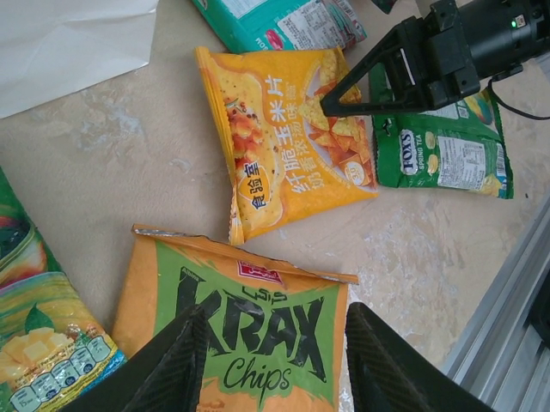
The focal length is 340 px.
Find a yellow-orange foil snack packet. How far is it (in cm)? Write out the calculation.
Pixel: (284, 146)
Edges: (275, 50), (305, 217)
Size in pixels = sqrt((305 - 275)**2 + (217 - 50)**2) = 170 px
True size ~ 12.7 cm
Distance = focal length * true size / size in pixels = 340 * 12.7 / 170 = 25.4 cm
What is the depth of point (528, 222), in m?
0.39
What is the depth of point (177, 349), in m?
0.07
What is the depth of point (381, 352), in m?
0.07
